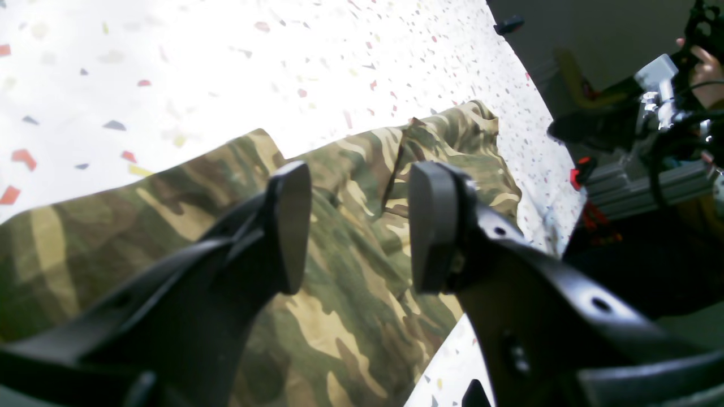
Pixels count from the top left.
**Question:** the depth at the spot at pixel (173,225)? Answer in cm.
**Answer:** 15.9cm

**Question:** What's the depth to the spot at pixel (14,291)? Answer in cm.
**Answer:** 11.2cm

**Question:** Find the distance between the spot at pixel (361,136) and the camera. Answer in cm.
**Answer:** 26.6cm

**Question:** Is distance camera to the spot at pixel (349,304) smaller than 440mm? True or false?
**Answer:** true

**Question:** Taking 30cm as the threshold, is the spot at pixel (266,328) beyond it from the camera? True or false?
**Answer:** false

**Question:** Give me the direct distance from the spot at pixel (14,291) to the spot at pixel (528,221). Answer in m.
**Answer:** 0.475m

